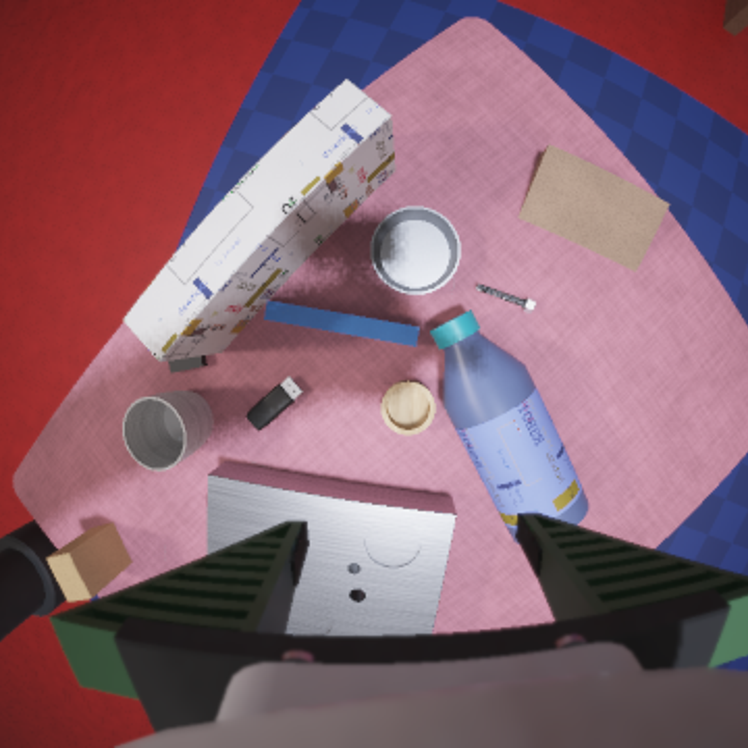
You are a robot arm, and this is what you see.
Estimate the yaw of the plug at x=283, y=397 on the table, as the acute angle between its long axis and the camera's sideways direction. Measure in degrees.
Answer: 41 degrees
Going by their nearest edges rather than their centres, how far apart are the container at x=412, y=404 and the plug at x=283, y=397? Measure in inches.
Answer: 2.2 inches
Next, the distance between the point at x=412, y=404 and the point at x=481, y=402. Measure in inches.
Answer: 2.6 inches
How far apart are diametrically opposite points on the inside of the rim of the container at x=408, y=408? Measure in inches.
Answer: 1.1 inches
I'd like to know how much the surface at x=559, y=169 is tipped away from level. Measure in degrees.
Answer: 26 degrees
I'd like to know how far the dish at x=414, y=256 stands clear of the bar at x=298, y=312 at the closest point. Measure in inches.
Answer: 0.8 inches
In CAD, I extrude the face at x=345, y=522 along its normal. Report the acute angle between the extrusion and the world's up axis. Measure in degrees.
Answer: 0 degrees
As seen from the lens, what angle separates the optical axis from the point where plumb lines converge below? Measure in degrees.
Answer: 7 degrees
